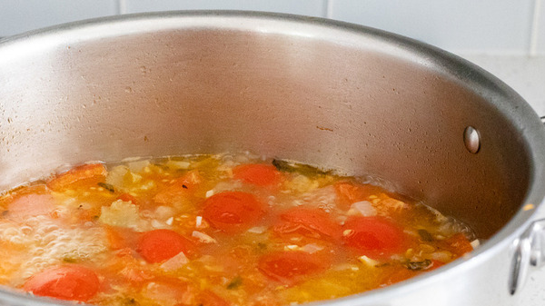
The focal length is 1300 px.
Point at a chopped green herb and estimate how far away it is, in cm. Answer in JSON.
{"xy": [299, 168], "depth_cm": 65.0}
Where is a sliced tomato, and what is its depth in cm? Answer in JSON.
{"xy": [64, 283], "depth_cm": 55.5}
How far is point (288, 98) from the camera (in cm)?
63.4
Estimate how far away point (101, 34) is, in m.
0.610
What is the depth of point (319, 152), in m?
0.646
